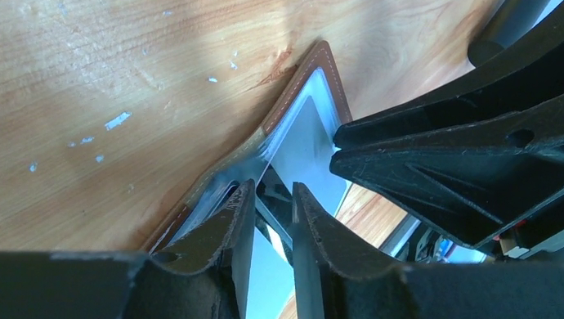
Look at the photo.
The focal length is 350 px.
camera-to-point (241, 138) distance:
0.153 meters
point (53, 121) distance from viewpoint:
0.097 meters
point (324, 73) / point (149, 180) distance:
0.099 meters
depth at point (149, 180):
0.127 meters
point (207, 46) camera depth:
0.126 meters
